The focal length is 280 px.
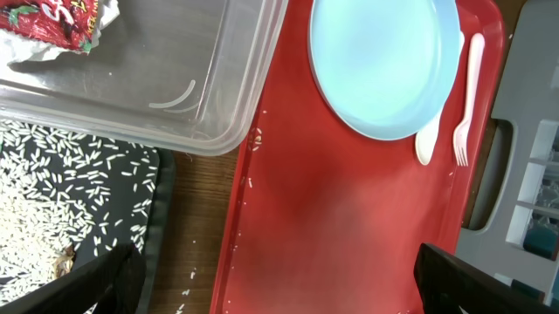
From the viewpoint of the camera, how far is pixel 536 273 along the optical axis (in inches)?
11.99

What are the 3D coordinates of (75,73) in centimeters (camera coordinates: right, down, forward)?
(-13.9, -5.8, 19.1)

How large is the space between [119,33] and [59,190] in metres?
0.118

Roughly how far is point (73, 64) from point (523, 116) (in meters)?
0.463

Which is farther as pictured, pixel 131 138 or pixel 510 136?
pixel 510 136

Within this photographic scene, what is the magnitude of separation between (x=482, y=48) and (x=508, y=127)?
0.353 feet

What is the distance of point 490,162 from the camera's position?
0.373 metres

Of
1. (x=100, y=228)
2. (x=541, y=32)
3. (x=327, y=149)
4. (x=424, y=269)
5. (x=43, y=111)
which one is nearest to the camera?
(x=424, y=269)

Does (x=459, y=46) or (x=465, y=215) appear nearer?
(x=459, y=46)

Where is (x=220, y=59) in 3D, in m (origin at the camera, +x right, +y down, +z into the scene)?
(-0.047, -0.079, 0.227)

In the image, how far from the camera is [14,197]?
0.610ft

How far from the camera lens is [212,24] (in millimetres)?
222

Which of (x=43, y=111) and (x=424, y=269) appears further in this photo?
(x=43, y=111)

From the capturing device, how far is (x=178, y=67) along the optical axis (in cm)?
21.6

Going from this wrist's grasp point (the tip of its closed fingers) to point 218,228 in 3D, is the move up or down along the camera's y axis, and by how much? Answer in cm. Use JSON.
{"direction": "down", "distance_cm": 2.7}

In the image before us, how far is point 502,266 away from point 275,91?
1.103ft

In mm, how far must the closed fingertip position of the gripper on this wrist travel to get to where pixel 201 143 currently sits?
153

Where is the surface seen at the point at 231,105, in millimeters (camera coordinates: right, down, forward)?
(-40, -43, 232)

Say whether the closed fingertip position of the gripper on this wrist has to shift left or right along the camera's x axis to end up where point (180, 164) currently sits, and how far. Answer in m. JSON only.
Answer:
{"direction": "left", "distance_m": 0.079}

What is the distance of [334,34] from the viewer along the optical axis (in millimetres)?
263

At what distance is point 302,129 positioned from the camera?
0.264m

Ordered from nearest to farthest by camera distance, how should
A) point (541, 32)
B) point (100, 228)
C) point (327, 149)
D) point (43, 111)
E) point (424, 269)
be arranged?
point (424, 269)
point (43, 111)
point (100, 228)
point (327, 149)
point (541, 32)

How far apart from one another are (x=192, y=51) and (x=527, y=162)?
388 millimetres

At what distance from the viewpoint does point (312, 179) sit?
0.904ft

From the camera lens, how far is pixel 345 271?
0.307 m

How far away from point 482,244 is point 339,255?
20.0cm

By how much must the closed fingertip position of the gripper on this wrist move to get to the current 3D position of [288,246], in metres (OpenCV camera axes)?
(0.010, 0.052, 0.179)
